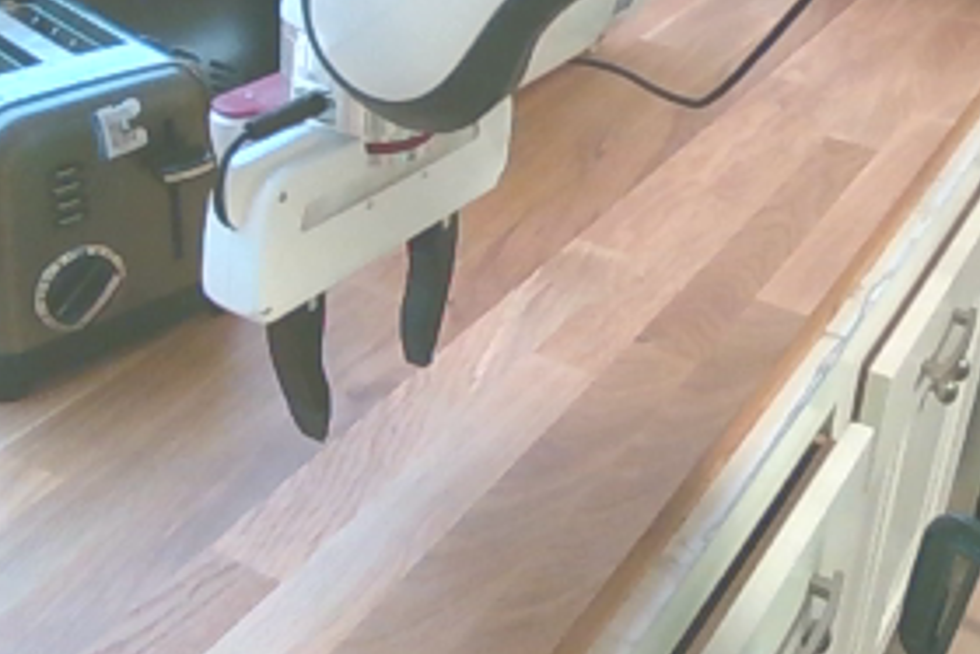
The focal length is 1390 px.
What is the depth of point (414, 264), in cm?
77.3
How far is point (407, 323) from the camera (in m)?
0.791
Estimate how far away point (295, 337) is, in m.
0.688
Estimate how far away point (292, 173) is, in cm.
63.0
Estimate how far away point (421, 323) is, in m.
0.786
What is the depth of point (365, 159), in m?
0.674
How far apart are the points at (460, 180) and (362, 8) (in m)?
0.250
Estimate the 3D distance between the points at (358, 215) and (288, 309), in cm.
5.6
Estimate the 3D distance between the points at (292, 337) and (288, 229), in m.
0.078
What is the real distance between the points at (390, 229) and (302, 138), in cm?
8.0
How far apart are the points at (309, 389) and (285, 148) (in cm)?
13.9
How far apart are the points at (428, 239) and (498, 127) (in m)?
0.072
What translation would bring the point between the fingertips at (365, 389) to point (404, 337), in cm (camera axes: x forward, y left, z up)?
3.0, -1.5, 2.5
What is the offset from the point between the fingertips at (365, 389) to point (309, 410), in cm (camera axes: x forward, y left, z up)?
-5.2, 1.6, -0.2
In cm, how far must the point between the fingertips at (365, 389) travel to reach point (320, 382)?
6.0
